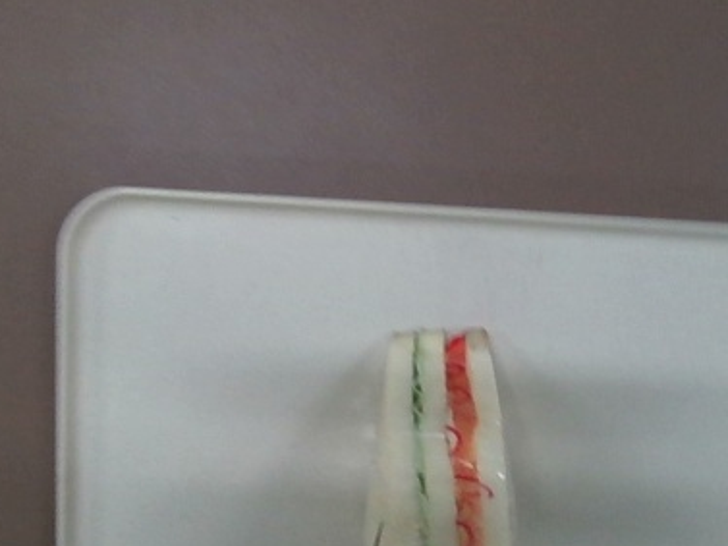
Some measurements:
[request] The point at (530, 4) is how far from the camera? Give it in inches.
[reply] 14.1
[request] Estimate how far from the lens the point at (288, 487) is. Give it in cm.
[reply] 37.1
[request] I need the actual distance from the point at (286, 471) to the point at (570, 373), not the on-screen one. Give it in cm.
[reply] 14.9
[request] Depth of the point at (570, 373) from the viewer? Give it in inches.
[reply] 14.5
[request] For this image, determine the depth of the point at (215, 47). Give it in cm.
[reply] 35.9
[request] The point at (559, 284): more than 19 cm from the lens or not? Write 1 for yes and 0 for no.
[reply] 1
